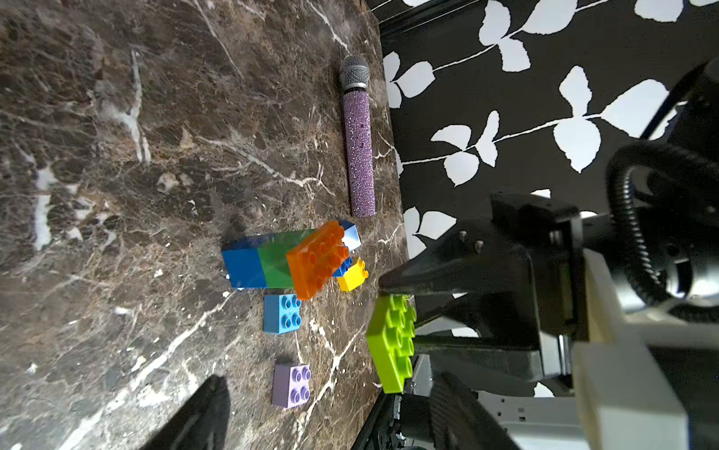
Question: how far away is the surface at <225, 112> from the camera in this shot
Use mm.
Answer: Around 252 mm.

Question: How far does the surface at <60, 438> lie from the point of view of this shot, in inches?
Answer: That's 5.3 in.

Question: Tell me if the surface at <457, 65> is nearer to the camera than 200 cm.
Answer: Yes

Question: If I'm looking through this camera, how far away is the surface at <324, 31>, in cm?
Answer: It's 45.3 cm away.

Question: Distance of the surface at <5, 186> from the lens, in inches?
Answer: About 4.8 in.

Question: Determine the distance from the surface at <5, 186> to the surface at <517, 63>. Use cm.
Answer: roughly 85.0 cm

